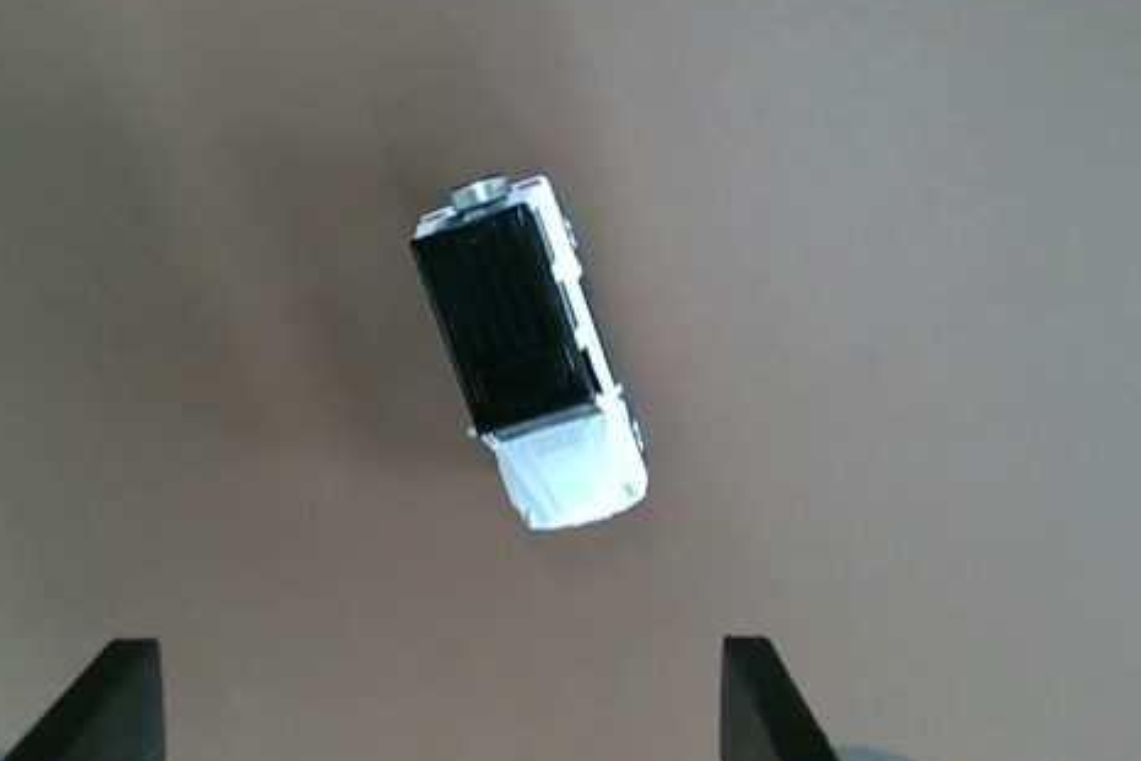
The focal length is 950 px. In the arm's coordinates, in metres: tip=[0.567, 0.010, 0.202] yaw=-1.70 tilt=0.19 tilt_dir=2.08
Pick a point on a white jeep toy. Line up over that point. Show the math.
White jeep toy: pixel (531, 344)
Going straight down, the gripper lands at: (543, 393)
Gap right in the image ≈ -0.004 m
Gap up in the image ≈ 0.017 m
Image right, in the arm's axes = (cos(yaw), sin(yaw)) = (cos(-1.70), sin(-1.70)) = (-0.129, -0.992)
Image up, in the arm's axes = (-sin(yaw), cos(yaw)) = (0.992, -0.129)
Move = gap right × image right + gap up × image up = -0.004 × (-0.129, -0.992) + 0.017 × (0.992, -0.129) = (0.017, 0.002) m
Target = tip + move = (0.567, 0.010) + (0.017, 0.002) = (0.584, 0.012) m
Length of the move = √(0.017² + 0.002²) = 0.017 m
Already lined up (within 0.02 m)? 0.017 < 0.02, so yes
